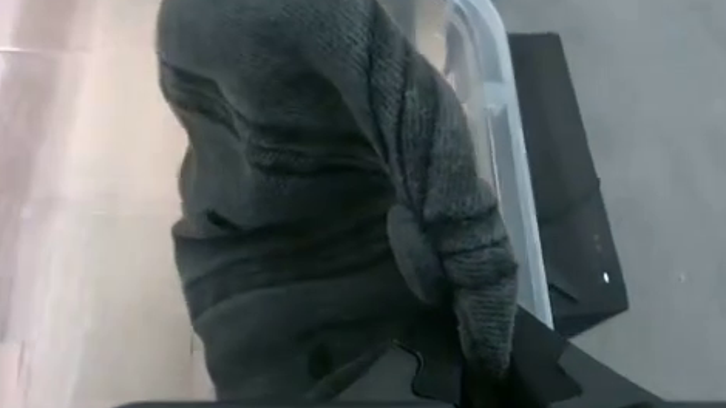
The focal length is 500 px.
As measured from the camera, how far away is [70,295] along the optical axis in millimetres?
274

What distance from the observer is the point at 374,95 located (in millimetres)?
91

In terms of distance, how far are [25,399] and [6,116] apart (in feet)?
0.519

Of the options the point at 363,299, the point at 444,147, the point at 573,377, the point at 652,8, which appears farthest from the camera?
the point at 652,8

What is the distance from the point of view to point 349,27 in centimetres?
9.1

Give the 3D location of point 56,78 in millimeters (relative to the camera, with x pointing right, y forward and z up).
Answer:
(-181, 318, 75)

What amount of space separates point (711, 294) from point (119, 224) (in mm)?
1133

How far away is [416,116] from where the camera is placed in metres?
0.089

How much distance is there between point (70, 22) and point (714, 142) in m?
1.291

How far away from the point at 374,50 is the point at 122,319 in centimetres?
23.6

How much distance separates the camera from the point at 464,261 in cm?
8.6

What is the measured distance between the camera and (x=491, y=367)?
0.077 meters

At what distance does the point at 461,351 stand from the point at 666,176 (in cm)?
121.4

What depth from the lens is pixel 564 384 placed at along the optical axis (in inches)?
2.35

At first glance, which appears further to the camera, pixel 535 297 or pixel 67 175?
pixel 67 175

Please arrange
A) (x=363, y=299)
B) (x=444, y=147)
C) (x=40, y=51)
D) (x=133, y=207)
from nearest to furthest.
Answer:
(x=444, y=147) → (x=363, y=299) → (x=133, y=207) → (x=40, y=51)

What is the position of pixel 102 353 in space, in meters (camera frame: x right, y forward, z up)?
(-0.130, 0.265, -0.075)

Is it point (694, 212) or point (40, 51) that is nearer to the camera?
point (40, 51)

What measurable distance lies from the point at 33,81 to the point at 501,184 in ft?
0.972

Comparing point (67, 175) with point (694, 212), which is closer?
point (67, 175)

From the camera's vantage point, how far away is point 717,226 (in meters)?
1.044

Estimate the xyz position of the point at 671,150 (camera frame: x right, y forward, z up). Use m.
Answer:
(0.721, 1.100, 0.125)

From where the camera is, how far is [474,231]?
87 mm
